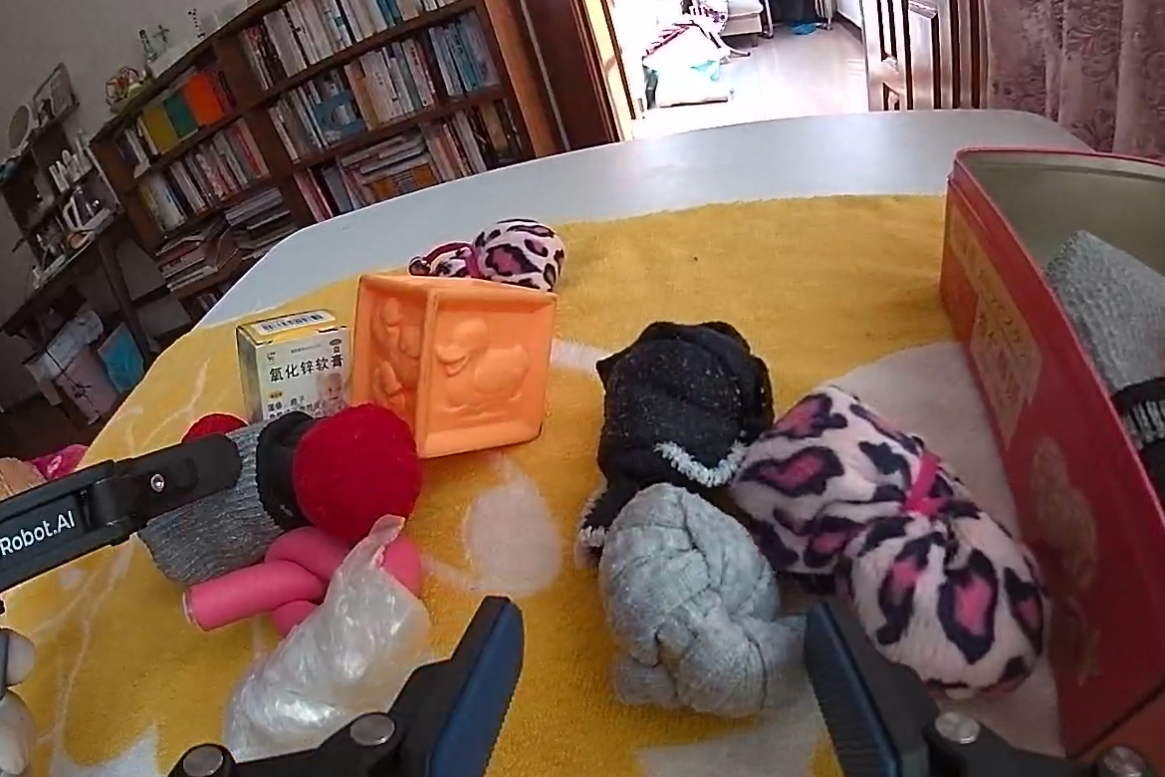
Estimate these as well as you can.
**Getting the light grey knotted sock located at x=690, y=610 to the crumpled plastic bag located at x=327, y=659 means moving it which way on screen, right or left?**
left

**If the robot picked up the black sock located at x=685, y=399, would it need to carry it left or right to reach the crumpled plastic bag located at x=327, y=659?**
left

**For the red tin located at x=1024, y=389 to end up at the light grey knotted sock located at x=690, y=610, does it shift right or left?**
left

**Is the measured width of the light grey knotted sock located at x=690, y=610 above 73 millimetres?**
no

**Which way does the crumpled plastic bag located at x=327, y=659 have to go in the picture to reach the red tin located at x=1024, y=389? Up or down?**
up

